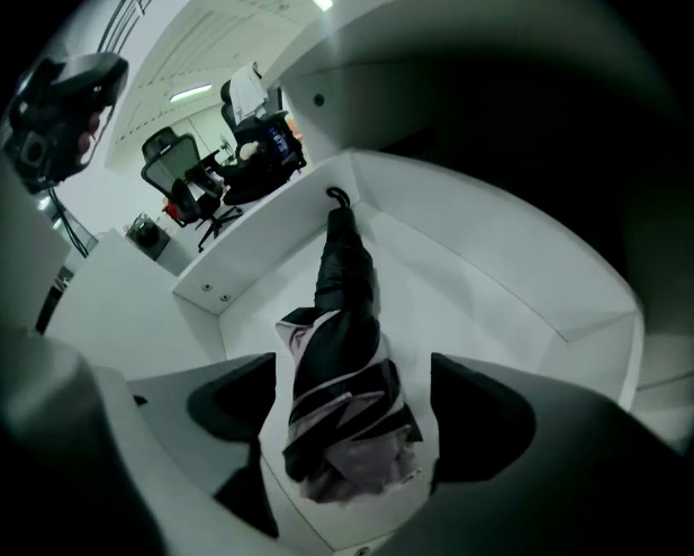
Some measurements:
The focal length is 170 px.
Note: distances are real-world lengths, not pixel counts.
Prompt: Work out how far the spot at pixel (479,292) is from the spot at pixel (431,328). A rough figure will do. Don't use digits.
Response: two inches

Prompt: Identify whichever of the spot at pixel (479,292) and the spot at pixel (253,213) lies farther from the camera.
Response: the spot at pixel (253,213)

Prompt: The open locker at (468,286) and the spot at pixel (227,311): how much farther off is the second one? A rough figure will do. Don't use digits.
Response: three inches

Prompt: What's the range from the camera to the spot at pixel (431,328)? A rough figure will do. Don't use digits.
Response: five inches

